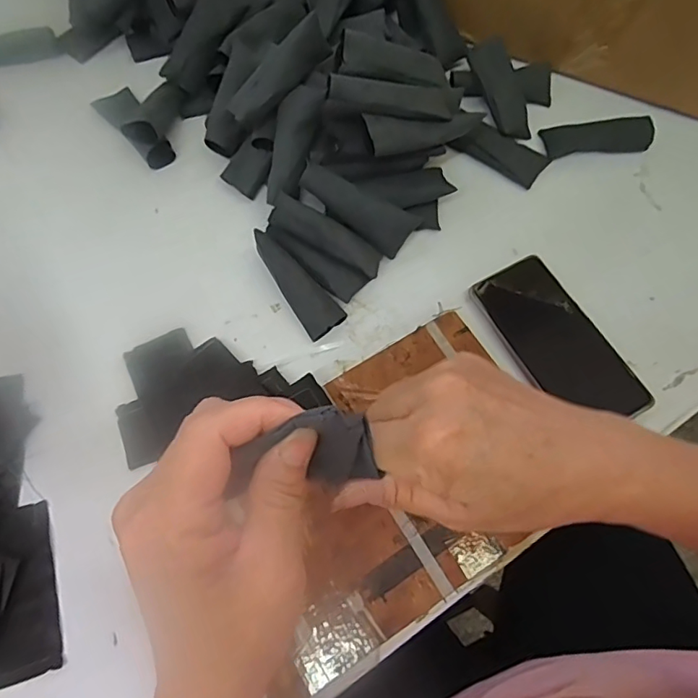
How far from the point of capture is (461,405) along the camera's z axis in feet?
0.662

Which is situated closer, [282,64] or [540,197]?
[282,64]

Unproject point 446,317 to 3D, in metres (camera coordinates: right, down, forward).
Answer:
(0.083, -0.027, 0.437)

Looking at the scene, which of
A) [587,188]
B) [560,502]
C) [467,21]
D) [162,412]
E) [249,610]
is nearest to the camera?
[249,610]

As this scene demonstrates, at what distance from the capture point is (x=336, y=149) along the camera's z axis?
0.442m

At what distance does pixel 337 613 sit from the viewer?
358mm

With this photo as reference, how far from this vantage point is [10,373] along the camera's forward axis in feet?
1.399

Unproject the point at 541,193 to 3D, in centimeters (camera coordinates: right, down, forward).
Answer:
(18.7, -15.1, 49.8)

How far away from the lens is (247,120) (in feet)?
1.421

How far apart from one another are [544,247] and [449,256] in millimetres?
88

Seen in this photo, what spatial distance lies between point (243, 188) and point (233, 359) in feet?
0.572

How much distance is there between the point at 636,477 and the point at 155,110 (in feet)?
1.748

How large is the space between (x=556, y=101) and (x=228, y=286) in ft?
1.293

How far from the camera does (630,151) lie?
513mm

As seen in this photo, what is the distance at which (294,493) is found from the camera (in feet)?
0.596

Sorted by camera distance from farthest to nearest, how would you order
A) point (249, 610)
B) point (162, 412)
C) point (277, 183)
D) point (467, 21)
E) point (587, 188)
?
point (467, 21), point (587, 188), point (277, 183), point (162, 412), point (249, 610)

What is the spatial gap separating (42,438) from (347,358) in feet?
0.834

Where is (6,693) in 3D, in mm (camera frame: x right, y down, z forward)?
(-233, 234, 348)

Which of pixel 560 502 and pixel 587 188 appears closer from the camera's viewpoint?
pixel 560 502

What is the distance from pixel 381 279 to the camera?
465mm

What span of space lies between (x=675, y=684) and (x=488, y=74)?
0.529 meters

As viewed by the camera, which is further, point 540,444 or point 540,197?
point 540,197

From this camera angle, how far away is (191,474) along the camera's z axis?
6.26 inches
